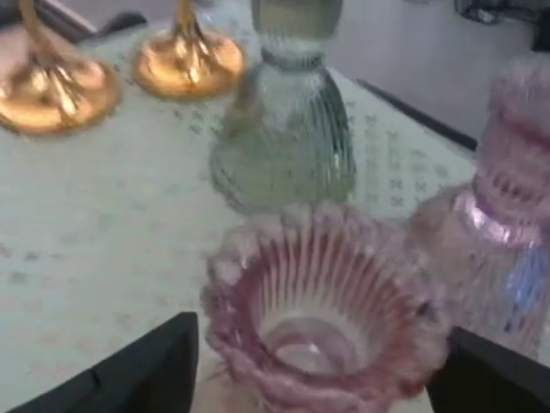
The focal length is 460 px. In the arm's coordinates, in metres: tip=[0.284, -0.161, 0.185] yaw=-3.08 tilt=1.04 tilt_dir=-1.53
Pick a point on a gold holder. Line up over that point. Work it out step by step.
Gold holder: pixel (56, 96)
Where the gripper would land: (293, 410)
Error right in the picture ≈ -0.115 m
Error up in the picture ≈ 0.148 m
Picture right, in the arm's axes = (cos(yaw), sin(yaw)) = (cos(-3.08), sin(-3.08)) = (-0.998, -0.062)
Picture up, in the arm's axes = (-sin(yaw), cos(yaw)) = (0.062, -0.998)
Move = error right * picture right + error up * picture up = -0.115 * (-0.998, -0.062) + 0.148 * (0.062, -0.998) = (0.124, -0.141) m
Goal = tip + move = (0.284, -0.161) + (0.124, -0.141) = (0.408, -0.302) m
Distance to move = sqrt(0.124^2 + (-0.141)^2) = 0.188 m
Already lined up (within 0.02 m)? 0.188 >= 0.02, so no
